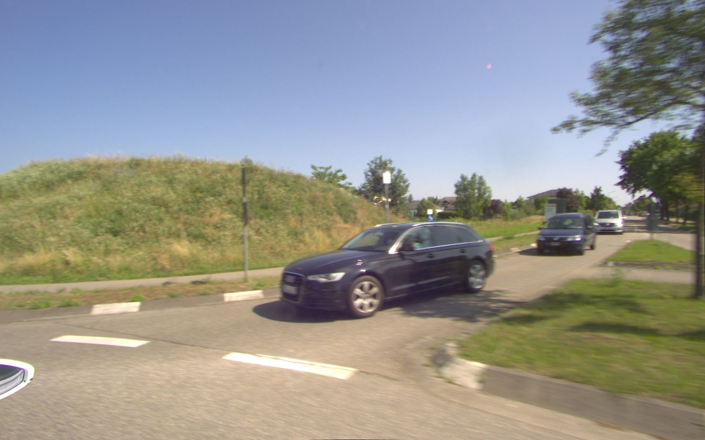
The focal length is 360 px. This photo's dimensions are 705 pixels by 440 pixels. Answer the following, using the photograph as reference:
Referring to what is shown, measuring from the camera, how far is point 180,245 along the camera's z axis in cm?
1329

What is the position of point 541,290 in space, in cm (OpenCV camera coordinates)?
(401, 130, 765)

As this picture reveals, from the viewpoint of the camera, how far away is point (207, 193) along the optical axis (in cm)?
1672

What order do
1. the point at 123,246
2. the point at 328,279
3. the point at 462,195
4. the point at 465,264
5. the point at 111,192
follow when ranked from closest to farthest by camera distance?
the point at 328,279 < the point at 465,264 < the point at 123,246 < the point at 111,192 < the point at 462,195

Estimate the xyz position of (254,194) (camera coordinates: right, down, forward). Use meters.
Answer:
(-4.90, -1.52, 17.93)

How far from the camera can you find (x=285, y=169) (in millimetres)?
20962

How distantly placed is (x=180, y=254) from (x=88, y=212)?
5550 mm

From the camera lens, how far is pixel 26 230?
13838 mm

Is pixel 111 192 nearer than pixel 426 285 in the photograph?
No

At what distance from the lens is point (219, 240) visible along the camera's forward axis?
557 inches

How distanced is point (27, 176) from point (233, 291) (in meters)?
17.8

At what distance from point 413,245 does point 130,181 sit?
15707 mm

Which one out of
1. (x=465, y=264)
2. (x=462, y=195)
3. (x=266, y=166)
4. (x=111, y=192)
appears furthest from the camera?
(x=462, y=195)

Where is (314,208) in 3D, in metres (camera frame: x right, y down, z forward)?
(-2.02, -0.91, 18.75)

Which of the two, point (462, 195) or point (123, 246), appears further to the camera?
point (462, 195)

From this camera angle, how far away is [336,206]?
20.1 m

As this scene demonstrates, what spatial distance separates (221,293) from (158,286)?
2.37 m

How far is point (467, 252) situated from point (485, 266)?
2.40ft

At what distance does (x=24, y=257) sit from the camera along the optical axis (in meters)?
11.4

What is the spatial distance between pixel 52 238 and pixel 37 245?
0.57 m

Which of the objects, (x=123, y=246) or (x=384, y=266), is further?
(x=123, y=246)

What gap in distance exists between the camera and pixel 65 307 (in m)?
6.65

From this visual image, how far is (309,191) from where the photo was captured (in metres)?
19.9
